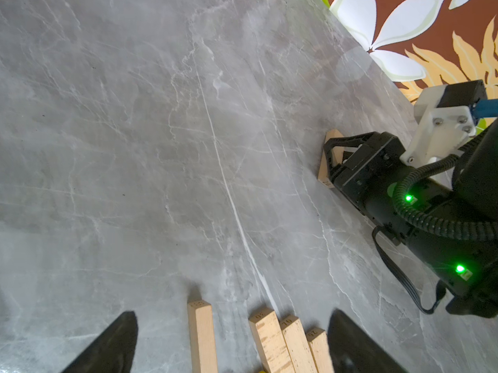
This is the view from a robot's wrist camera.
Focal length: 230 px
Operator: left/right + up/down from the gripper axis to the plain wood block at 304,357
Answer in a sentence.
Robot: Shift 75mm right and 156mm down.
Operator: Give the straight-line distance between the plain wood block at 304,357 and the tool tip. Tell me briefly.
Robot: 190mm.
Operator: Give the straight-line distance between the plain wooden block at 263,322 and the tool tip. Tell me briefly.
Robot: 145mm.
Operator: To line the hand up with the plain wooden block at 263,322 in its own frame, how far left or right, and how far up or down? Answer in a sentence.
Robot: Move 31mm right and 114mm down.
